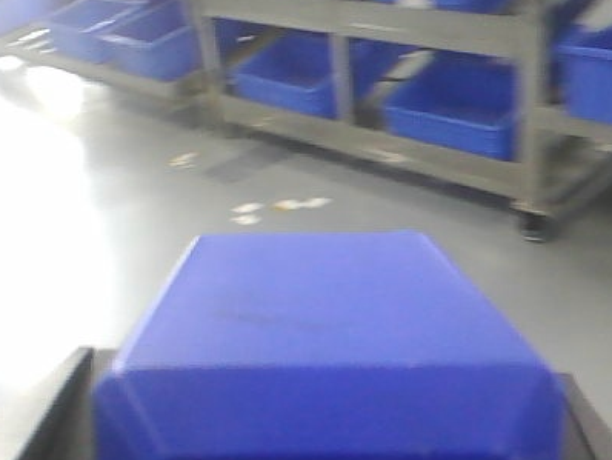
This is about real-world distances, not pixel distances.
### Measure the spot at 300,57 to the spot at 555,245, straight line.
A straight line from the spot at 300,57 to the spot at 555,245 would be 1.17 m long.

### Using depth, how far is the spot at 423,126 from the spot at 223,191?
Going straight from the spot at 423,126 to the spot at 223,191 covers 0.71 m.

### the depth at the spot at 423,126?
Seen from the camera, the spot at 423,126 lies at a depth of 2.25 m.

### For the spot at 223,191 and the spot at 555,245, whose distance to the camera is larger?
Of the spot at 223,191 and the spot at 555,245, the one with the larger depth is the spot at 223,191.

### The spot at 206,174 vs the spot at 419,143: is the first one farther from the camera?
Yes.

### Tell me the distance between the camera and the spot at 348,148.
The spot at 348,148 is at a depth of 2.49 m.

### depth of the spot at 300,57
The spot at 300,57 lies at roughly 2.73 m from the camera.

